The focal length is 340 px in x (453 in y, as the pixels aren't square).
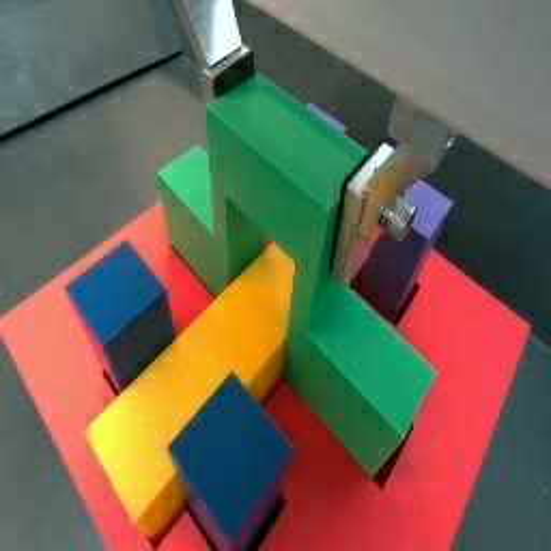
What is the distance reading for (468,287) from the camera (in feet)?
0.733

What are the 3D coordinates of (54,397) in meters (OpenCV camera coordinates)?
(-0.109, 0.046, 0.169)

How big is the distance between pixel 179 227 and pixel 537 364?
0.924ft

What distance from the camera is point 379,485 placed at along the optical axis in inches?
6.73

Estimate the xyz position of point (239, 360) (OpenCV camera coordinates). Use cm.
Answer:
(-1.4, 3.0, 15.6)

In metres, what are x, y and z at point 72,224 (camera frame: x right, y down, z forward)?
(-0.175, -0.033, 0.296)

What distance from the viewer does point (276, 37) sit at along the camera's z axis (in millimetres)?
366

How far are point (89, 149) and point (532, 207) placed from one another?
401 millimetres

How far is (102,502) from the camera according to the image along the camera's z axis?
14.8 centimetres

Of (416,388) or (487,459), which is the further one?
(487,459)

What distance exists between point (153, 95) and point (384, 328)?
364 millimetres

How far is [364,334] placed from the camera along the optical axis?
0.143 meters

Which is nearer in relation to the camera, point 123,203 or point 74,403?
point 74,403

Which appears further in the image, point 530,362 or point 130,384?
point 530,362

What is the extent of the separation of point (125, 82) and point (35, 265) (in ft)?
0.724

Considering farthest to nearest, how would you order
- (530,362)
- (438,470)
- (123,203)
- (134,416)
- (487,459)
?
(123,203) > (530,362) > (487,459) > (438,470) > (134,416)

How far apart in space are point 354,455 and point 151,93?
1.246ft

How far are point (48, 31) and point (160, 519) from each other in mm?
406

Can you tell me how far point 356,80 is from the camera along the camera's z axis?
319 millimetres

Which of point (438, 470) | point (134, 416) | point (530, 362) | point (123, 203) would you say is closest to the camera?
point (134, 416)

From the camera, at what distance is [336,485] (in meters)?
0.159

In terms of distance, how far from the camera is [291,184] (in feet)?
0.355

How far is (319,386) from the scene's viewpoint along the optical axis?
0.501 feet
